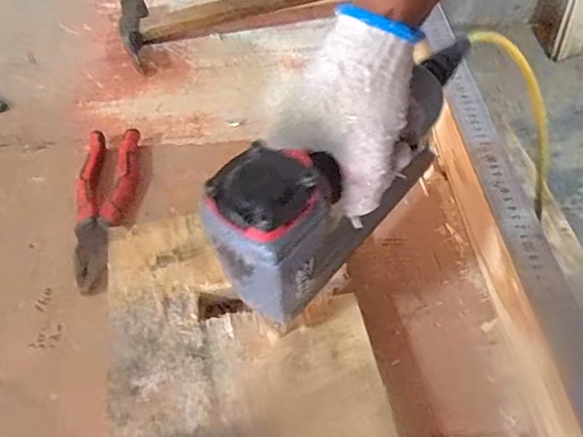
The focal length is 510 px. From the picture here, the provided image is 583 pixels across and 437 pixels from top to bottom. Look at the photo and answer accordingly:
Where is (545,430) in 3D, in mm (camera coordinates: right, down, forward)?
(185, 155, 370)

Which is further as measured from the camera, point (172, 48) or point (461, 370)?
point (172, 48)

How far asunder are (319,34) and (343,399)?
19.96 inches

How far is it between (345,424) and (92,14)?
0.666 metres

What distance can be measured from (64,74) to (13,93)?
6.5 cm

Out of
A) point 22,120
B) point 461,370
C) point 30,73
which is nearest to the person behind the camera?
point 461,370

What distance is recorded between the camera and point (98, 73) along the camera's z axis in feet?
2.137

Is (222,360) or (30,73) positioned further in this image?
(30,73)

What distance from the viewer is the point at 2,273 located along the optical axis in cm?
46.9

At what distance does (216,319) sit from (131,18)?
18.37 inches

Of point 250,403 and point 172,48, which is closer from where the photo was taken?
point 250,403

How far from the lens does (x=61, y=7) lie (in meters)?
0.738

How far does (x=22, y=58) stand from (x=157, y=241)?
1.348 feet

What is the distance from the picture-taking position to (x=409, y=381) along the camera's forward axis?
41.1 cm

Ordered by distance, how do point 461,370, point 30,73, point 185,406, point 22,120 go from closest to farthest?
point 185,406
point 461,370
point 22,120
point 30,73

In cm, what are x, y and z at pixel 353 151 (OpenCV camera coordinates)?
(3.5, -3.8, 29.1)

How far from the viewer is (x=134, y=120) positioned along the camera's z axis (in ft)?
1.957

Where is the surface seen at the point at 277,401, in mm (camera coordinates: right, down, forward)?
(-10, 131, 363)

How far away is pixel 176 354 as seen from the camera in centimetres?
38.6

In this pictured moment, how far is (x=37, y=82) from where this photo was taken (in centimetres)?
65.0

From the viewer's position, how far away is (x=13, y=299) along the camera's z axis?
453 mm

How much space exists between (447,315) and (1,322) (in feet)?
1.264

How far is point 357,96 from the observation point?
0.932 feet
